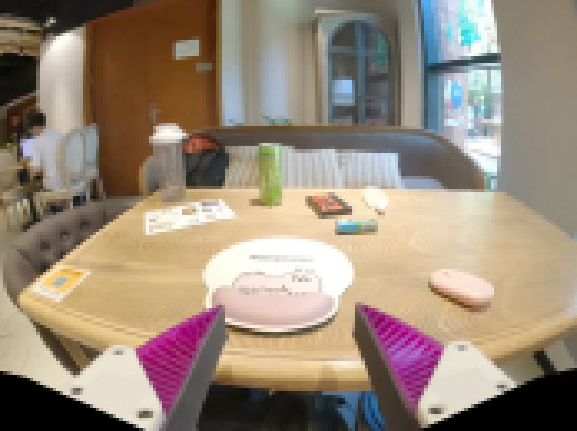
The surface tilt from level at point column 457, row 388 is 18 deg.
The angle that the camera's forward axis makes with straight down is 67 deg.
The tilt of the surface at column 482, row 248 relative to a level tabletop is 0 deg.
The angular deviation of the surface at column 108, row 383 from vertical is 73 deg.
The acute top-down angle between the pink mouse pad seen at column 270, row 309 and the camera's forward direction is 89 deg.
